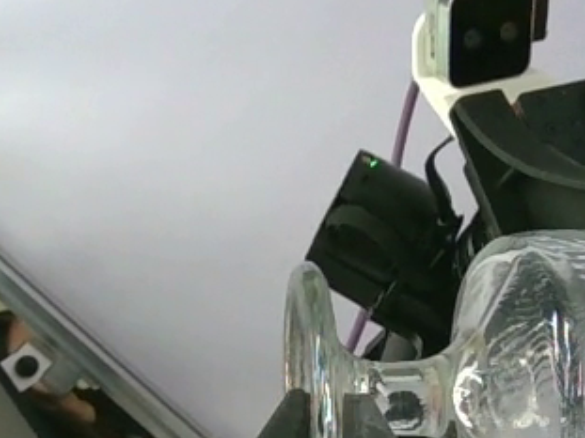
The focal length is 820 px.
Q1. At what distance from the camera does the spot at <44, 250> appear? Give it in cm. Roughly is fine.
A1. 83

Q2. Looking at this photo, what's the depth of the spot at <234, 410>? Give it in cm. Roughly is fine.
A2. 86

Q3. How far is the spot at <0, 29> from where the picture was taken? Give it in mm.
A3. 783

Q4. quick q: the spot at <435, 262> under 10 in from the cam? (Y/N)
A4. N

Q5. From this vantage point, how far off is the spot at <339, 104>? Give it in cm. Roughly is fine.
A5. 77

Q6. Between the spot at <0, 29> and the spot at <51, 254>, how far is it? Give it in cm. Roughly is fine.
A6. 22

